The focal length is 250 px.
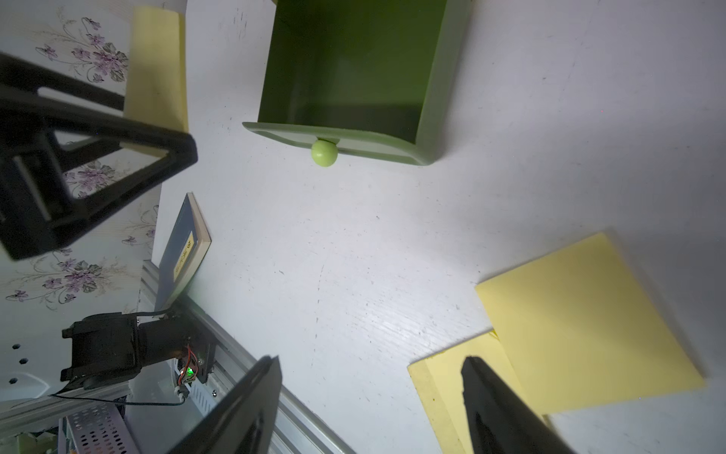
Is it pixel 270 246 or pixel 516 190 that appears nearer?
pixel 516 190

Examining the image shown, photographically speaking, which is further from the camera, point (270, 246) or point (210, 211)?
point (210, 211)

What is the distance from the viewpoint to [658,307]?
0.132 m

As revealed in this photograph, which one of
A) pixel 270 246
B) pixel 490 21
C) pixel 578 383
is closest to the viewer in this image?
pixel 578 383

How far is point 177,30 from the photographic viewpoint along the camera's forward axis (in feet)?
0.504

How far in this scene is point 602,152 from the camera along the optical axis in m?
0.148

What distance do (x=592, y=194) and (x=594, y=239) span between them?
0.083 feet

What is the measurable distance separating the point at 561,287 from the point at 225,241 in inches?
16.47

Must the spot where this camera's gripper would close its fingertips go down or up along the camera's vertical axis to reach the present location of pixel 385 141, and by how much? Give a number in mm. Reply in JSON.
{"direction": "up", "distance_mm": 100}

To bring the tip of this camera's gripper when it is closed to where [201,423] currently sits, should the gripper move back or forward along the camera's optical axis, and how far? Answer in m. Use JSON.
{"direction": "back", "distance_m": 0.028}

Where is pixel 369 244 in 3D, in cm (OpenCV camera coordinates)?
(0.5, 1.7, 24.0)

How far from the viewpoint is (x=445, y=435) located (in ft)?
0.619

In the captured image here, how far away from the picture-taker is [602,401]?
0.141 meters

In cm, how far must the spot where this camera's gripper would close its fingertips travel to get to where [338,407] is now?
19.3

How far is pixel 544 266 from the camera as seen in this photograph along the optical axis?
158mm

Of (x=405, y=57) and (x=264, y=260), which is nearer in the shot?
(x=405, y=57)

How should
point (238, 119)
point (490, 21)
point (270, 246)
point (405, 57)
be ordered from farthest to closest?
point (238, 119), point (270, 246), point (405, 57), point (490, 21)

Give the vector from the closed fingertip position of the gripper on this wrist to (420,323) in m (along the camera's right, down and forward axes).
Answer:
(0.045, 0.023, 0.111)

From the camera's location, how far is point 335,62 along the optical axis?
27.6cm

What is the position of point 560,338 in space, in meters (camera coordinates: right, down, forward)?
(0.117, 0.063, 0.151)

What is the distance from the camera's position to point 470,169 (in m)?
0.191

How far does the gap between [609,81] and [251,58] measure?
43.0cm

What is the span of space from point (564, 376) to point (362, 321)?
0.488ft

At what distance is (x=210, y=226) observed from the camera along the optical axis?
43.5 centimetres

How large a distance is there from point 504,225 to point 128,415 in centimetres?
91.8

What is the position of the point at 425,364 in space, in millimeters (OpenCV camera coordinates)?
(48, 101, 198)

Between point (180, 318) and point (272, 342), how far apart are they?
236 millimetres
